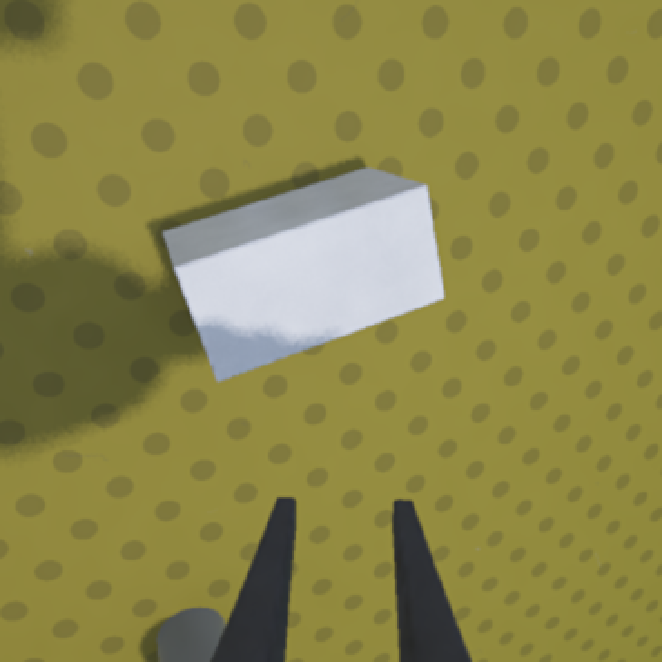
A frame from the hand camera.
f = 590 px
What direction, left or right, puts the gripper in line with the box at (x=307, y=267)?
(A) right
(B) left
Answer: B
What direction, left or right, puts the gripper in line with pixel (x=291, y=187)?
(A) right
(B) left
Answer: B
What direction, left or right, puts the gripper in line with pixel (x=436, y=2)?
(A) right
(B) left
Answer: A
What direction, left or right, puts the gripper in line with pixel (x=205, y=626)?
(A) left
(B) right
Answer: A
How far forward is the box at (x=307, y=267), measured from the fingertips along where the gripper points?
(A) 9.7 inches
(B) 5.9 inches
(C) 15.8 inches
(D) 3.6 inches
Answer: D
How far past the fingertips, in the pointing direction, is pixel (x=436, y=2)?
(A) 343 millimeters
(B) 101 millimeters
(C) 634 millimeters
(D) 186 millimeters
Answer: D
